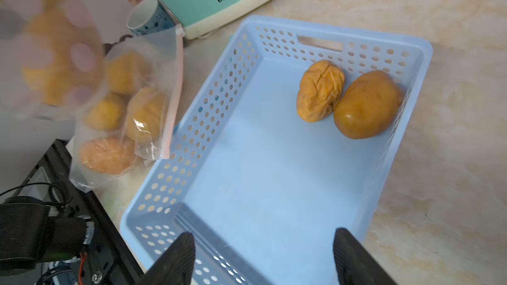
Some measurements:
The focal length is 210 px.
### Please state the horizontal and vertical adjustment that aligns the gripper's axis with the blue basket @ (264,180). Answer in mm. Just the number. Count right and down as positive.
(-2, 120)

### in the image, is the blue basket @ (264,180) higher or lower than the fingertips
higher

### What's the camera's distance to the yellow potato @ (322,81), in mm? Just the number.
279

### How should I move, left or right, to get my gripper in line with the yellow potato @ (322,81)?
right

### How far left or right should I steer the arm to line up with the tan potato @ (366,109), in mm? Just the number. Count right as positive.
116

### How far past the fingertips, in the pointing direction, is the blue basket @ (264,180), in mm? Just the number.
179

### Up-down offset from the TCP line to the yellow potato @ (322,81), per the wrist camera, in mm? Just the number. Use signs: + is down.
-8

